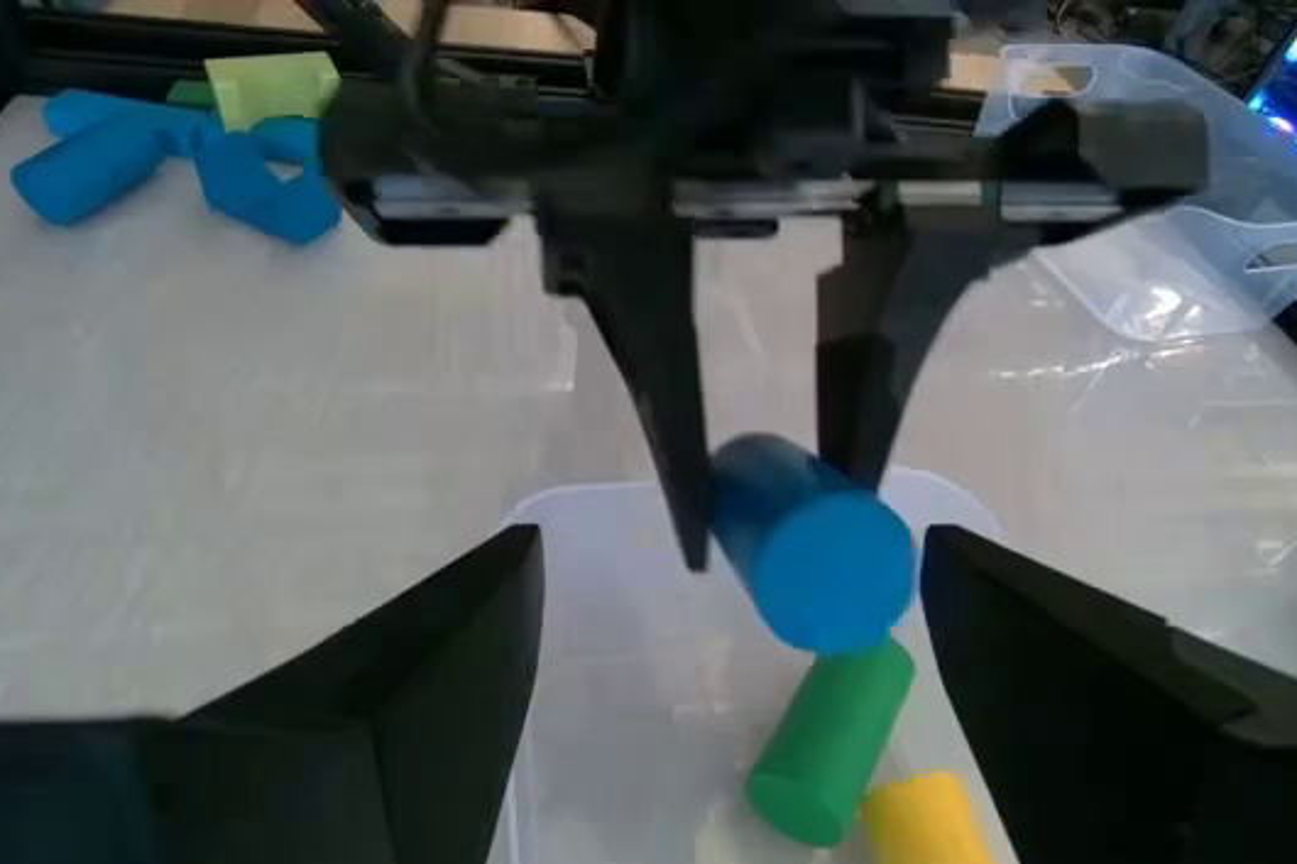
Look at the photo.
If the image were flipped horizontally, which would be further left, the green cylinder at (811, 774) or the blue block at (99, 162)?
the green cylinder

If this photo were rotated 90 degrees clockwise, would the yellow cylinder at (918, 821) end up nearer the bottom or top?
bottom

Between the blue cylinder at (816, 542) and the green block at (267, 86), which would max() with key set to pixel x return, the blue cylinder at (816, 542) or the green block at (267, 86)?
the blue cylinder

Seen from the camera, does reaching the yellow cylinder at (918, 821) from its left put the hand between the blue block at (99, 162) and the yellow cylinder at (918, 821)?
yes

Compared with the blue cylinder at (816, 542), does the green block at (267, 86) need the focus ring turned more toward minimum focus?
no

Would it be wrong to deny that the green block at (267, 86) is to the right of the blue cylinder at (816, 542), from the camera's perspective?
no

